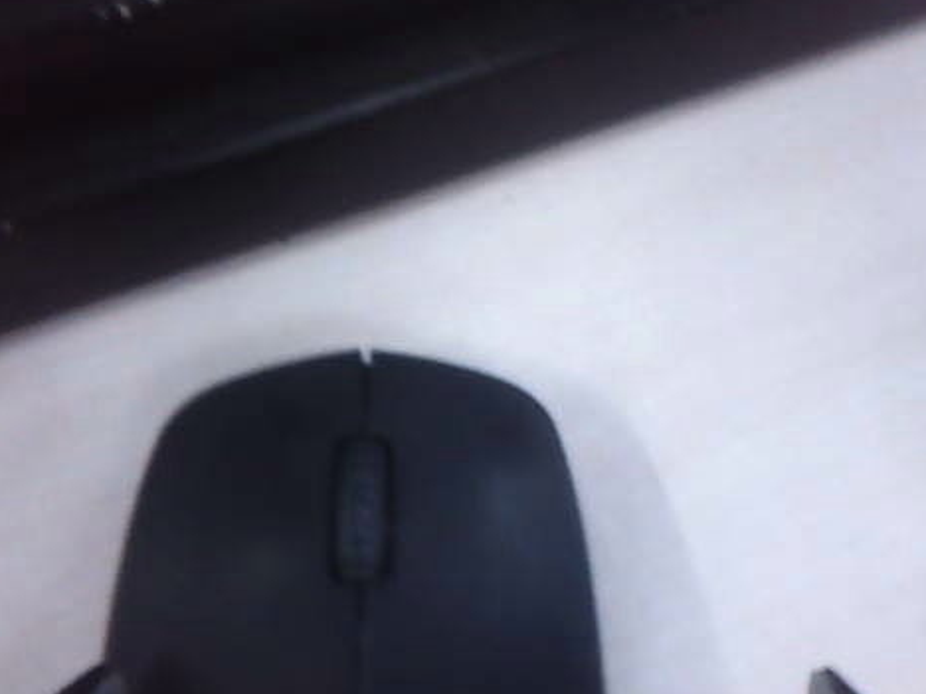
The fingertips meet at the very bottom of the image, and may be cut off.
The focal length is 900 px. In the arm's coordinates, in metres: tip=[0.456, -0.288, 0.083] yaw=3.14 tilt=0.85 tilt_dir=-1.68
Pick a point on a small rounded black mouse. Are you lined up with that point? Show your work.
Small rounded black mouse: pixel (355, 615)
Spot straight below the gripper: (459, 680)
Offset right in the image: about -0.012 m
Offset up in the image: about 0.007 m
Image right, in the arm's axes = (cos(yaw), sin(yaw)) = (cos(3.14), sin(3.14)) = (-1.000, 0.002)
Image up, in the arm's axes = (-sin(yaw), cos(yaw)) = (-0.002, -1.000)
Move = offset right * image right + offset up * image up = -0.012 * (-1.000, 0.002) + 0.007 * (-0.002, -1.000) = (0.012, -0.007) m
Goal = tip + move = (0.456, -0.288) + (0.012, -0.007) = (0.468, -0.295) m
Distance to move = sqrt(0.012^2 + (-0.007)^2) = 0.014 m
Lined up (within 0.02 m)? 0.014 < 0.02, so yes
